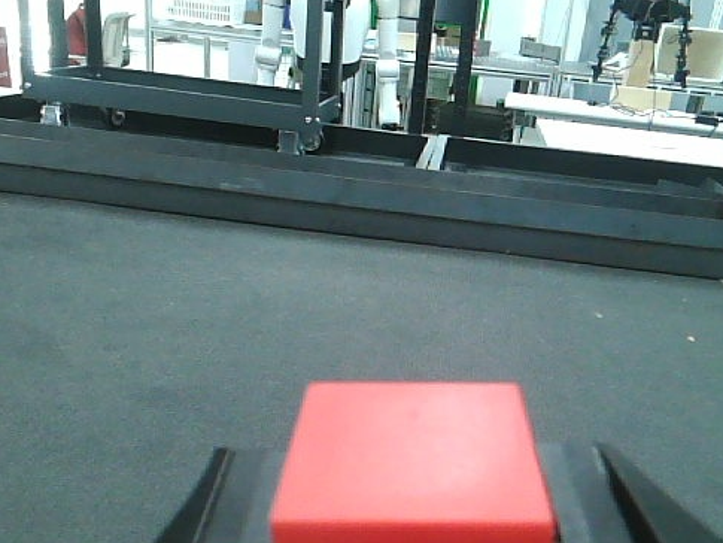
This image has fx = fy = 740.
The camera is 305 millimeters above the table.
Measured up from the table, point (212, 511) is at 243 millimeters.
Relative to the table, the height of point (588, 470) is 249 millimeters.
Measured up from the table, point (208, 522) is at 242 millimeters.
